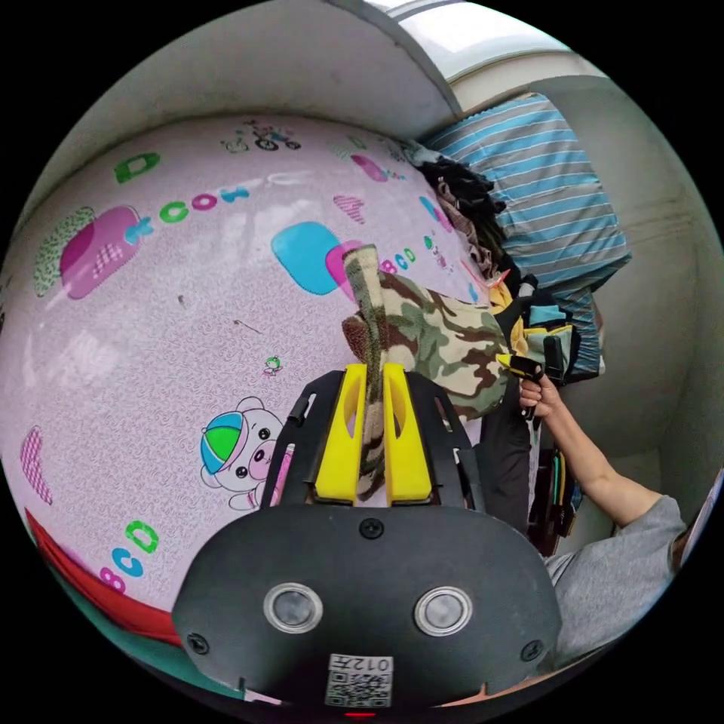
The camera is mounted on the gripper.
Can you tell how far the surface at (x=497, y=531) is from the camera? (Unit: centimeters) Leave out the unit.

4

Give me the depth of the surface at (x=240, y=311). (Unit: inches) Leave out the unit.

10

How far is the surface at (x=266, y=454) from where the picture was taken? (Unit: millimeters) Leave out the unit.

234

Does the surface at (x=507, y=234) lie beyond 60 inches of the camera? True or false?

false

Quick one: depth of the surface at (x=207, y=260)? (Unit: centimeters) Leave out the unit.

22

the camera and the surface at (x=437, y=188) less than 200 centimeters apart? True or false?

true

